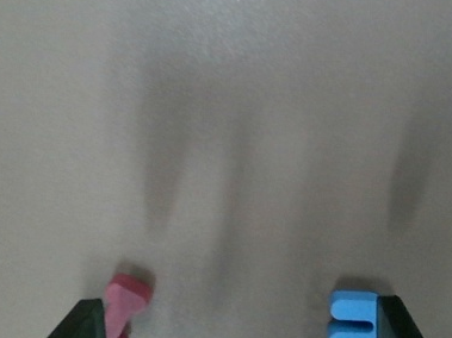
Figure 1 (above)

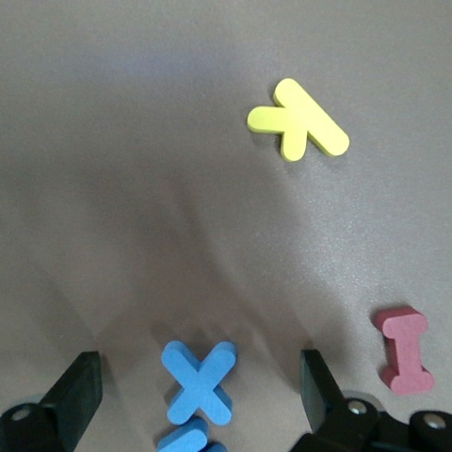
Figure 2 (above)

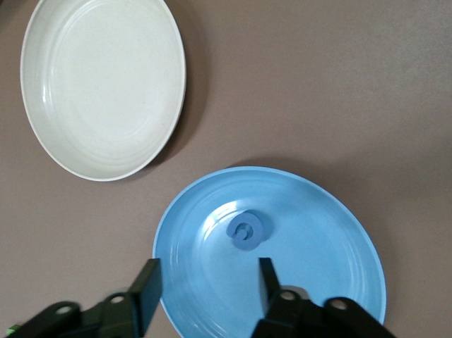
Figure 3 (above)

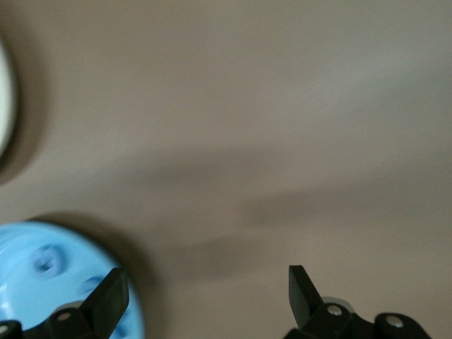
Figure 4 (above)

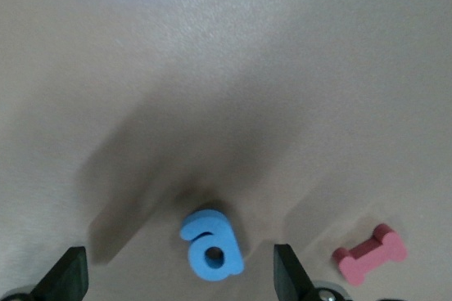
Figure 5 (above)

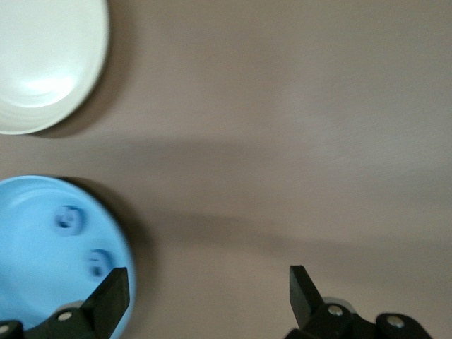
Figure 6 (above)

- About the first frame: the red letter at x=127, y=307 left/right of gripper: left
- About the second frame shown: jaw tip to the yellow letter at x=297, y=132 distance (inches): 4
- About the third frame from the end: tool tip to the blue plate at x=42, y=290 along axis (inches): 4
